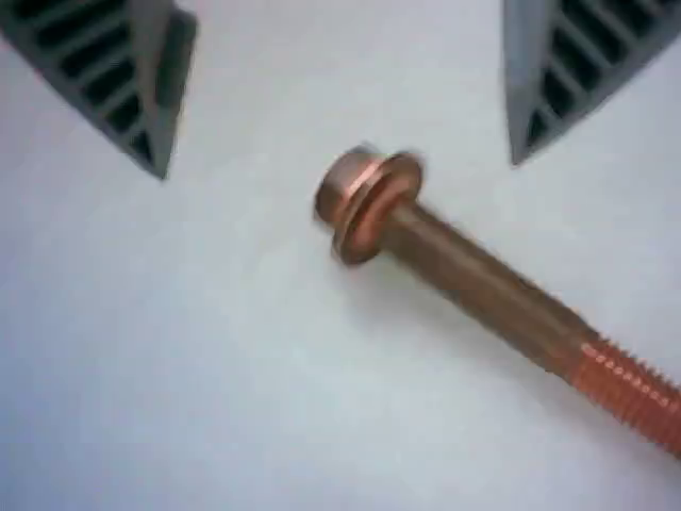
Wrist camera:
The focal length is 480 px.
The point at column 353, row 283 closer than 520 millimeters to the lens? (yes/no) yes
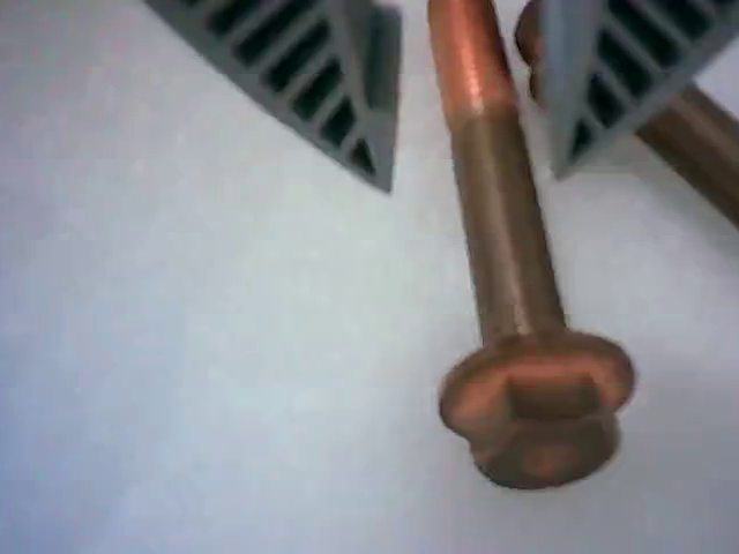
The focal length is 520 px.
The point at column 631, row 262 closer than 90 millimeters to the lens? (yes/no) no
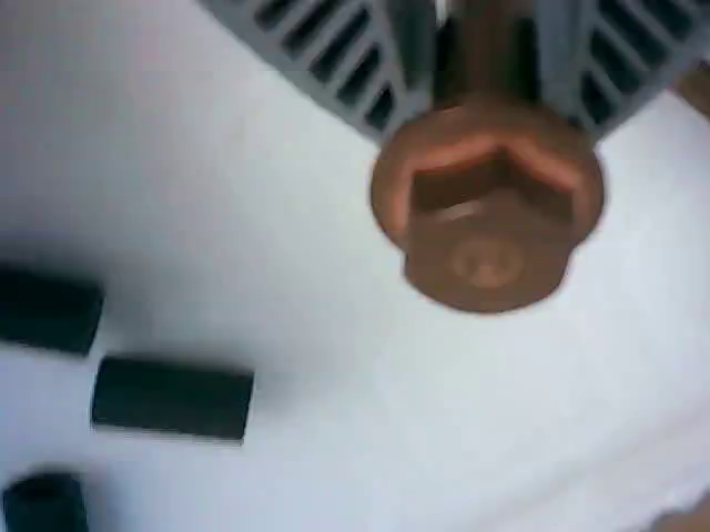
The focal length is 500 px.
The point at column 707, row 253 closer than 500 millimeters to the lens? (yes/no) yes
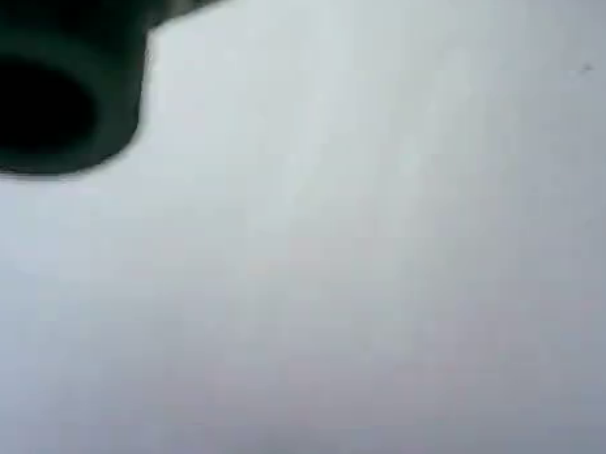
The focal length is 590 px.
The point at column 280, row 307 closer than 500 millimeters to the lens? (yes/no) yes
